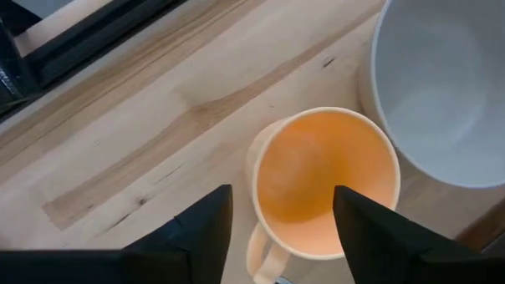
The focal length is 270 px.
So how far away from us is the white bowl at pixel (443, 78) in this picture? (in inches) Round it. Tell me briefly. Estimated at 10 inches.
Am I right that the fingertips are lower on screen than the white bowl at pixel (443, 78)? Yes.
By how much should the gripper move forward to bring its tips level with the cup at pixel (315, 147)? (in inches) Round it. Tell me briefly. 5 inches.
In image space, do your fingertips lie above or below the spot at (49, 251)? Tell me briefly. In the image, the fingertips are above the spot at (49, 251).
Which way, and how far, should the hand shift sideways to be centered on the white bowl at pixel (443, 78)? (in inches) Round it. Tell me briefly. 6 inches right or so.
